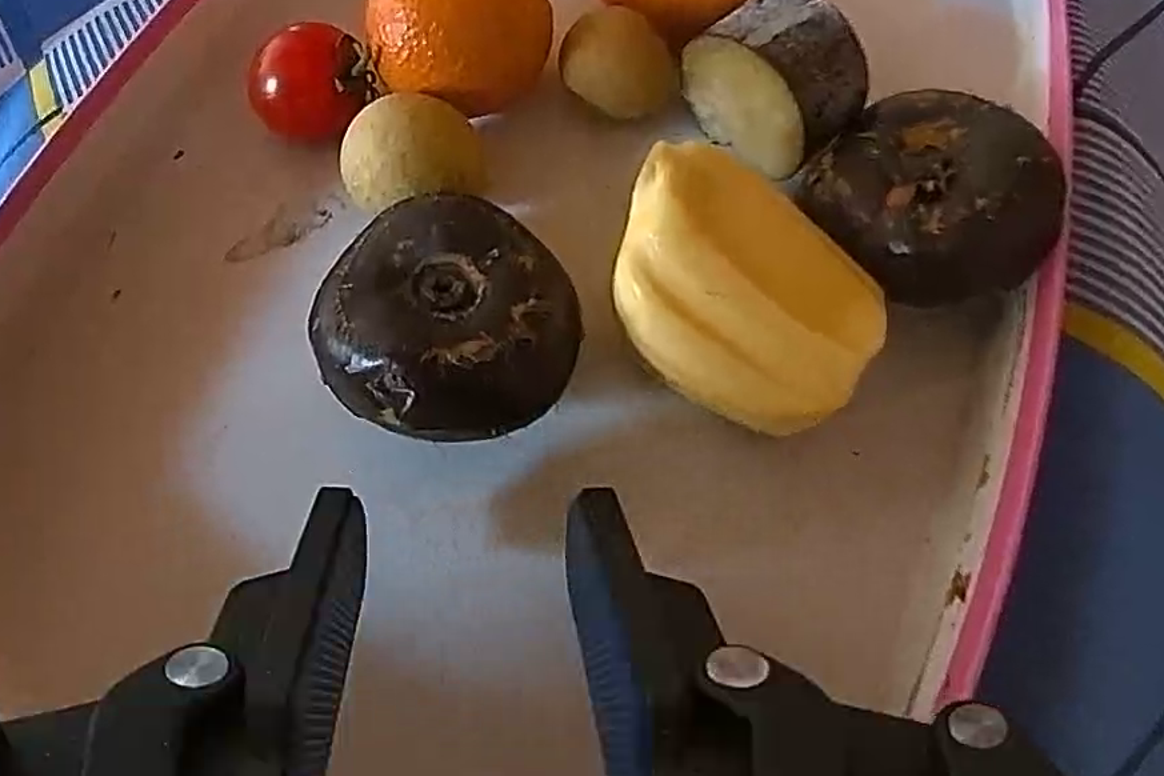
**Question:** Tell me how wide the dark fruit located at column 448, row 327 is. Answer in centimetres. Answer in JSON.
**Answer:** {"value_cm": 4.2}

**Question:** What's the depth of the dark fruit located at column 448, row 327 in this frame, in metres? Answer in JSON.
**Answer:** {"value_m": 0.123}

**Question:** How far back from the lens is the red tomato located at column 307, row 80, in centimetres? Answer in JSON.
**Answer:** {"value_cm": 16.2}

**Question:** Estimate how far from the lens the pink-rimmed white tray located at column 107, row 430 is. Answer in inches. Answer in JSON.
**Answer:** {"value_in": 6.0}

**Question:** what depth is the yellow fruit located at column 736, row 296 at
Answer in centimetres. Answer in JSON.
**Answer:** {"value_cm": 11.6}

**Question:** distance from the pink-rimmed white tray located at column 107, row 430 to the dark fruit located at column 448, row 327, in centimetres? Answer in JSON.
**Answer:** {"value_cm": 7.8}

